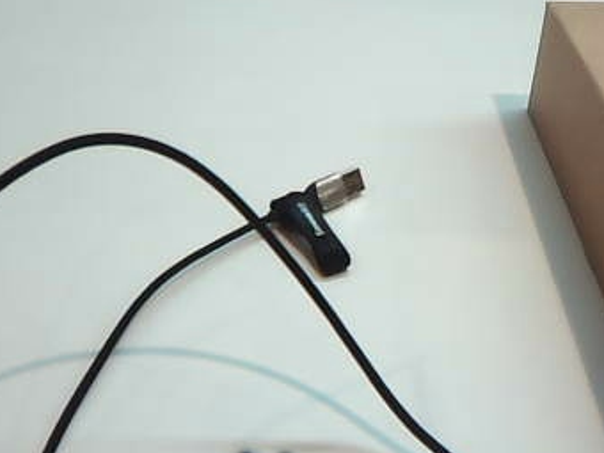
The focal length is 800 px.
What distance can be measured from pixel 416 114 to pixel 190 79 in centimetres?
13.5

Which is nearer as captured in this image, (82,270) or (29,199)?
(82,270)

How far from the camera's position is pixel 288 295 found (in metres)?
0.326

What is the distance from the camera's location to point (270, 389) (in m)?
0.289

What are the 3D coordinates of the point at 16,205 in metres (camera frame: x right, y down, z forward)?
(-0.128, -0.010, 0.373)

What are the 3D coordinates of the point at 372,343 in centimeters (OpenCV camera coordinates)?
(2.6, 4.4, 30.6)

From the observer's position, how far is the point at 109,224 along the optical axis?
0.362m

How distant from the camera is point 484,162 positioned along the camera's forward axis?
40.4cm

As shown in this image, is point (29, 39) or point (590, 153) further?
point (29, 39)

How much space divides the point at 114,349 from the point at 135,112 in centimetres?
17.4

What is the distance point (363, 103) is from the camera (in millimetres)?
450

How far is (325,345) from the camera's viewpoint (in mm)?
305

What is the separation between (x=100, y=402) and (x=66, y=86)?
234 millimetres

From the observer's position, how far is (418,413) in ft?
0.921

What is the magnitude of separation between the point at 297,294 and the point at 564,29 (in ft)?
0.613

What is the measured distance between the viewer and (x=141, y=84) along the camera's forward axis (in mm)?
465

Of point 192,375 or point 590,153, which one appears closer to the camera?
point 192,375

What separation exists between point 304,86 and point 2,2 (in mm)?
235

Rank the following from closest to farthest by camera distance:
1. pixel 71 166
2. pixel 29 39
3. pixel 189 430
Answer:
pixel 189 430
pixel 71 166
pixel 29 39

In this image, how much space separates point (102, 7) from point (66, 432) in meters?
0.357

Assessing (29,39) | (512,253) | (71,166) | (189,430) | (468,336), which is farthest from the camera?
(29,39)

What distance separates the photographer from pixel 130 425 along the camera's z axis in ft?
0.910

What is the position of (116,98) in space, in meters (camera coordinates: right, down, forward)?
(-0.104, -0.072, 0.453)
